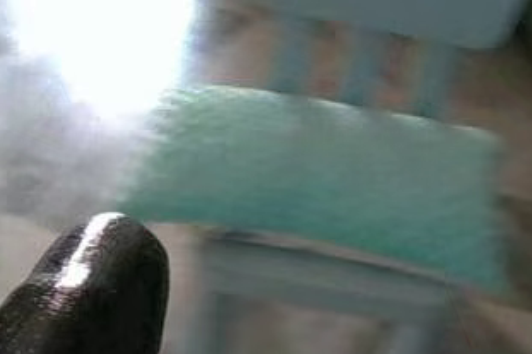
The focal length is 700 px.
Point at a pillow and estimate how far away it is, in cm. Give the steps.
Location: (428, 178)
Edge pixels: (151, 142), (494, 212)
Size in pixels = √((494 − 151)² + (212 − 142)²) = 350 px
Actual size ≈ 39.6 cm
Distance from the camera = focal length × actual size ÷ size in pixels = 700 × 39.6 ÷ 350 = 79.2 cm
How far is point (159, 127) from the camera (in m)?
0.805
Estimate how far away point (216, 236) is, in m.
0.766
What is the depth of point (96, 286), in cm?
8.0
